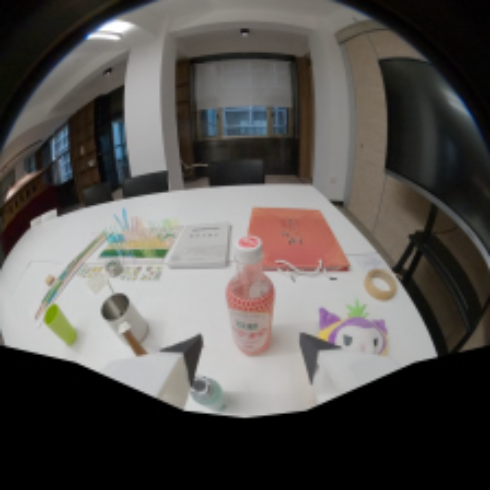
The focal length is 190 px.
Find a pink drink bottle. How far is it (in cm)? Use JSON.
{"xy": [248, 298], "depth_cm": 21.8}
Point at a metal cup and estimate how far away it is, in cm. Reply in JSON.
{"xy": [123, 318], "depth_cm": 27.3}
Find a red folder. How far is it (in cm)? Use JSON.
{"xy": [294, 235], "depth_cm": 60.9}
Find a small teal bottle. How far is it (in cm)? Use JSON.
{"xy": [206, 390], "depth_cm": 15.6}
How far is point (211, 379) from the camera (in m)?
0.183
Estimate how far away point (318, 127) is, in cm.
262.8
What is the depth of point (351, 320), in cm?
26.2
